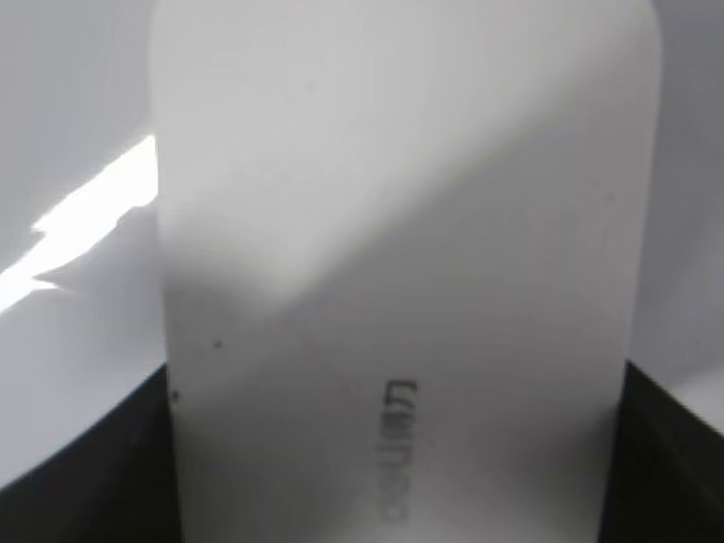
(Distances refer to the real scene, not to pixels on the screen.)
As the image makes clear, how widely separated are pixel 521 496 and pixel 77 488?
5.5cm

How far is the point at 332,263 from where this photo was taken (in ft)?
0.284

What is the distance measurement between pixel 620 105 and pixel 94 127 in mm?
87

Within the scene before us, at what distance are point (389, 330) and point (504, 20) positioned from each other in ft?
0.131

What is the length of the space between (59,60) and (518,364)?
0.090 m

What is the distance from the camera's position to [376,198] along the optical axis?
0.084m

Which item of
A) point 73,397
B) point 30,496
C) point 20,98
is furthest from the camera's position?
point 73,397

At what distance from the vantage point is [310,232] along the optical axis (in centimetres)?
8.6

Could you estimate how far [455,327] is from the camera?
0.088 metres

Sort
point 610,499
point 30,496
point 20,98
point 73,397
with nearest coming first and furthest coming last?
point 30,496 → point 610,499 → point 20,98 → point 73,397

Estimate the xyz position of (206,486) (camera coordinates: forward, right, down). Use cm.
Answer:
(9.7, -2.1, 2.9)

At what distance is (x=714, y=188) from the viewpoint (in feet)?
0.411

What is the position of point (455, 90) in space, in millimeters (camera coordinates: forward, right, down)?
(81, 11, -21)

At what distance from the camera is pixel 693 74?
0.118 metres

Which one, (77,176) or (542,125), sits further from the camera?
(77,176)

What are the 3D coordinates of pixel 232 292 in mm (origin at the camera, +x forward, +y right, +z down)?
(88, -16, 3)

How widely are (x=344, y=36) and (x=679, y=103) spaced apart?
0.230ft

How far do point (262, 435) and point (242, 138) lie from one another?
3.8 centimetres

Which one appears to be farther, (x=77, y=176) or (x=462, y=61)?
(x=77, y=176)

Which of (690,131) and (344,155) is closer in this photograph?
(344,155)

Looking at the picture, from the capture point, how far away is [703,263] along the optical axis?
0.428 feet

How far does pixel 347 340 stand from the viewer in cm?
8.9

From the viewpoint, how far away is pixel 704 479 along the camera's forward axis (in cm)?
7.7
